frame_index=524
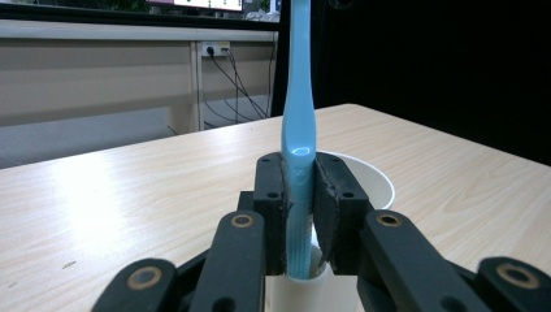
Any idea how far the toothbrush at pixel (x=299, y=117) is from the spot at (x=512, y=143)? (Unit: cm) Around 97.7 cm.
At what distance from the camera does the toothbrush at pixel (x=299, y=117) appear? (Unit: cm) Estimated at 9.5 cm.
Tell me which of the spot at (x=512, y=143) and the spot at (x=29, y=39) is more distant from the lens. The more distant is the spot at (x=29, y=39).
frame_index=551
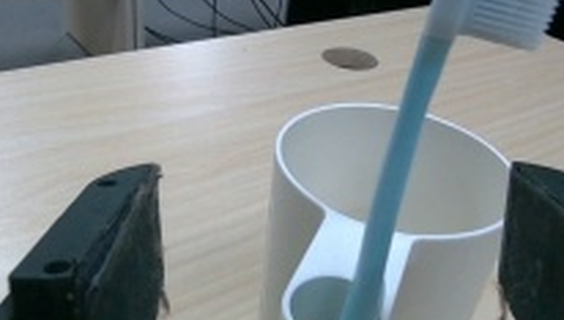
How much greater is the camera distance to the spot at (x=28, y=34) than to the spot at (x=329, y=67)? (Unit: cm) It's 164.0 cm farther away.
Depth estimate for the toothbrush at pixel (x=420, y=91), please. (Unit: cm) It's about 9.4 cm away.
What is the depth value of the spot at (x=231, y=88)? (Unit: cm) Around 43.5 cm.
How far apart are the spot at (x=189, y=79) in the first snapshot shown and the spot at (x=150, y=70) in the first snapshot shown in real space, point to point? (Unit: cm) roughly 20.6 cm
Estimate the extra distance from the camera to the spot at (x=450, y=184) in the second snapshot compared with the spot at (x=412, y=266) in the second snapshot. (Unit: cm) That's about 5.4 cm.
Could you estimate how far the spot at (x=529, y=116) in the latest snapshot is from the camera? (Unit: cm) I'd say 44.7 cm.
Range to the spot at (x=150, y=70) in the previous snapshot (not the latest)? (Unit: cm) I'd say 141.0 cm.
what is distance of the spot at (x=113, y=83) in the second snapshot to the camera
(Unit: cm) Its depth is about 42.1 cm.
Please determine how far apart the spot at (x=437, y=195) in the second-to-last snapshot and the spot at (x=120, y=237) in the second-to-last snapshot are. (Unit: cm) The distance is about 34.6 cm.
